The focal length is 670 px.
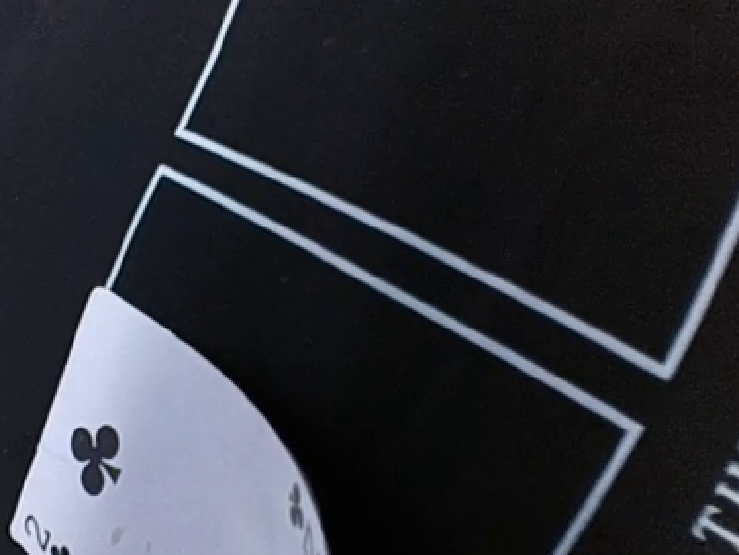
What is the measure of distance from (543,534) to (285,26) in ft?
0.303

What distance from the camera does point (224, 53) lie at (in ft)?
0.390

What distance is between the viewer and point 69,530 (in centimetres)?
11.7

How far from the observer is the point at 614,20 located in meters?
0.087

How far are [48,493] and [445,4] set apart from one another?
0.390 ft

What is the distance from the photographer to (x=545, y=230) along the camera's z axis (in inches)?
3.45

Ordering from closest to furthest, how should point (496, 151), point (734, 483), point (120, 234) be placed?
1. point (734, 483)
2. point (496, 151)
3. point (120, 234)

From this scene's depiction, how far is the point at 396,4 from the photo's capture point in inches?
4.08

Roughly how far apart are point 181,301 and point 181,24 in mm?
58

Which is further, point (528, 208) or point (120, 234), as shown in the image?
point (120, 234)

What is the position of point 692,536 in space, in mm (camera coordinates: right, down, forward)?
(41, 31, 72)

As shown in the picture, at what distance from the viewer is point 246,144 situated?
113mm

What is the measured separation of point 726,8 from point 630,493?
2.62 inches

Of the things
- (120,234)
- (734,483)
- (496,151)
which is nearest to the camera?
(734,483)

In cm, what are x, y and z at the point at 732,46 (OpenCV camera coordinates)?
(5.0, -3.2, 7.9)

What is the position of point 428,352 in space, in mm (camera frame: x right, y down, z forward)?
(8, 10, 92)

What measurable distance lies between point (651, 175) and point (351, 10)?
5.7cm

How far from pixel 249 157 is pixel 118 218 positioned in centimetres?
3.2

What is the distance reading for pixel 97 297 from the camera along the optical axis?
12.2cm

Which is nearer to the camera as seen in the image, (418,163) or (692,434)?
(692,434)

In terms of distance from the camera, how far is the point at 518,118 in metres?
0.092

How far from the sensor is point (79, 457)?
11.7 cm

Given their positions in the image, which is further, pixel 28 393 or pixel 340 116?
pixel 28 393
